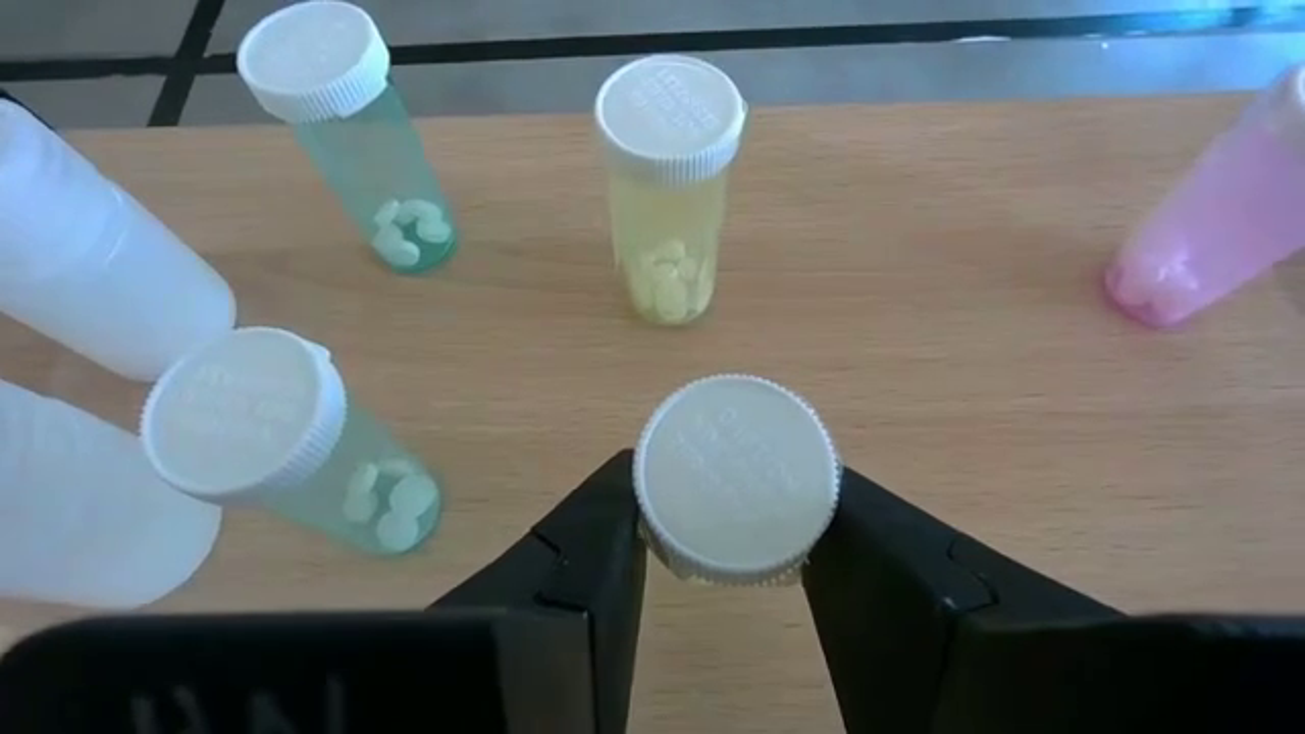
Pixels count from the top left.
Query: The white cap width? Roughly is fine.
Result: 1 in.
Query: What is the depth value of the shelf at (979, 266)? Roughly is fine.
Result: 7 in.
